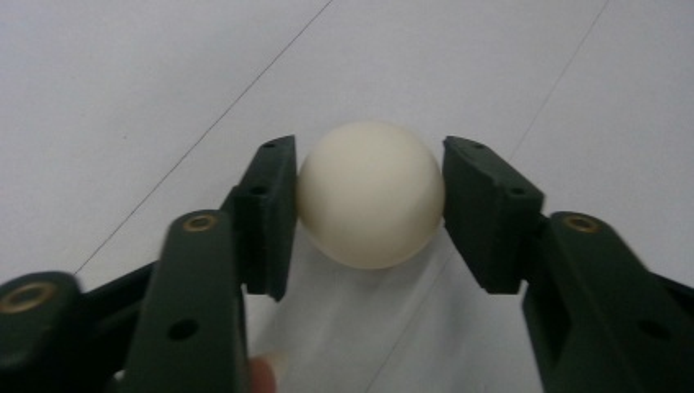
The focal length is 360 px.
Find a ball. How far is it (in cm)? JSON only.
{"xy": [369, 185], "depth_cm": 9.1}
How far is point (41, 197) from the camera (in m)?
0.114
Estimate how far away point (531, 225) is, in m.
0.077
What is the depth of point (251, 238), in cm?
8.0
